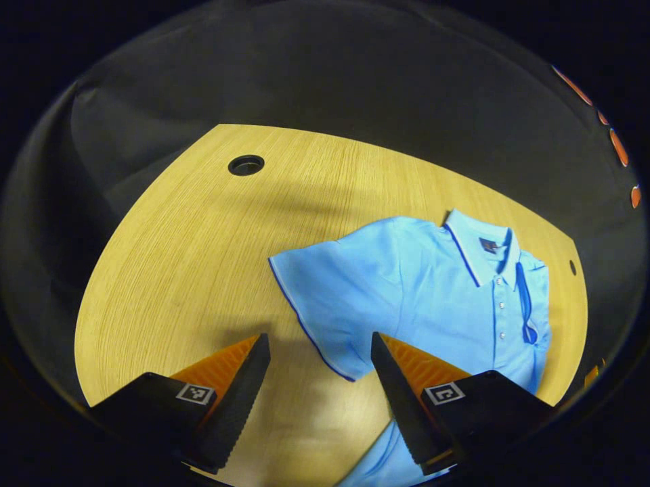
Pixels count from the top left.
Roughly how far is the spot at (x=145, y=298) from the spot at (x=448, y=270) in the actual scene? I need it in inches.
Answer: 13.8 in
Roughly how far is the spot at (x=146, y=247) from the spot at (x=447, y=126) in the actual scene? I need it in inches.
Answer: 18.4 in
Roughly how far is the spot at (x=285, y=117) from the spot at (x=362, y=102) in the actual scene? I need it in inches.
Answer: 5.6 in
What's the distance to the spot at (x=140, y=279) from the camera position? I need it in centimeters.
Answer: 17.3 cm
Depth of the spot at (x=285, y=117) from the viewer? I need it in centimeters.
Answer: 32.6 cm
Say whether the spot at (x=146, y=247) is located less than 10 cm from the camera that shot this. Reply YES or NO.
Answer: NO
